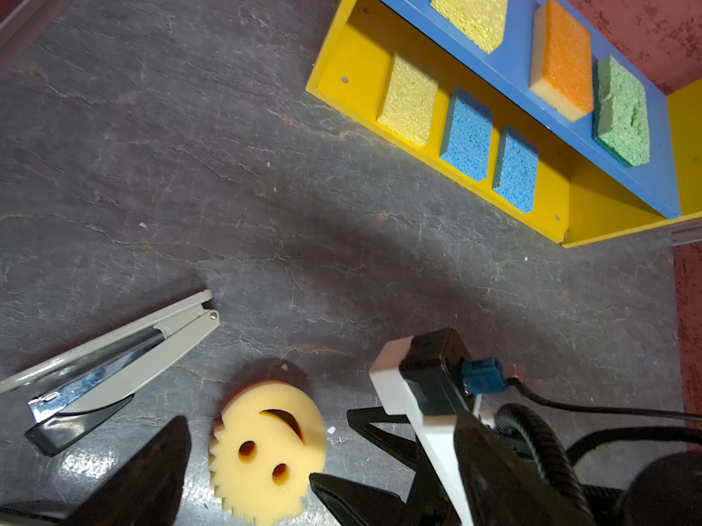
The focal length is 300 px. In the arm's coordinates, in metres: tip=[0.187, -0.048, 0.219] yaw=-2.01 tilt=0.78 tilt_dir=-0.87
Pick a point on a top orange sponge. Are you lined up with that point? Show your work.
Top orange sponge: pixel (560, 61)
Spot straight below the gripper: (238, 365)
Error right in the picture ≈ 0.286 m
Error up in the picture ≈ 0.286 m
Picture right, in the arm's axes = (cos(yaw), sin(yaw)) = (cos(-2.01), sin(-2.01)) = (-0.425, -0.905)
Picture up, in the arm's axes = (-sin(yaw), cos(yaw)) = (0.905, -0.425)
Move = error right · picture right + error up · picture up = 0.286 · (-0.425, -0.905) + 0.286 · (0.905, -0.425) = (0.137, -0.380) m
Goal = tip + move = (0.187, -0.048) + (0.137, -0.380) = (0.324, -0.428) m
Distance to move = √(0.137² + (-0.380)²) = 0.404 m
Lined up (within 0.02 m)? 0.404 ≥ 0.02, so no
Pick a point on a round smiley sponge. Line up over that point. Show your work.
Round smiley sponge: pixel (268, 442)
Spot straight below the gripper: (238, 365)
Error right in the picture ≈ 0.023 m
Error up in the picture ≈ -0.056 m
Picture right, in the arm's axes = (cos(yaw), sin(yaw)) = (cos(-2.01), sin(-2.01)) = (-0.425, -0.905)
Picture up, in the arm's axes = (-sin(yaw), cos(yaw)) = (0.905, -0.425)
Move = error right · picture right + error up · picture up = 0.023 · (-0.425, -0.905) + (-0.056) · (0.905, -0.425) = (-0.060, 0.003) m
Goal = tip + move = (0.187, -0.048) + (-0.060, 0.003) = (0.127, -0.045) m
Distance to move = √((-0.060)² + 0.003²) = 0.060 m
Lined up before the move (within 0.02 m)? 0.060 ≥ 0.02, so no
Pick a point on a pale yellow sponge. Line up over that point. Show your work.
Pale yellow sponge: pixel (406, 115)
Spot straight below the gripper: (238, 365)
Error right in the picture ≈ 0.196 m
Error up in the picture ≈ 0.297 m
Picture right, in the arm's axes = (cos(yaw), sin(yaw)) = (cos(-2.01), sin(-2.01)) = (-0.425, -0.905)
Picture up, in the arm's axes = (-sin(yaw), cos(yaw)) = (0.905, -0.425)
Move = error right · picture right + error up · picture up = 0.196 · (-0.425, -0.905) + 0.297 · (0.905, -0.425) = (0.185, -0.304) m
Goal = tip + move = (0.187, -0.048) + (0.185, -0.304) = (0.372, -0.352) m
Distance to move = √(0.185² + (-0.304)²) = 0.356 m
Lined up before the move (within 0.02 m)? 0.356 ≥ 0.02, so no
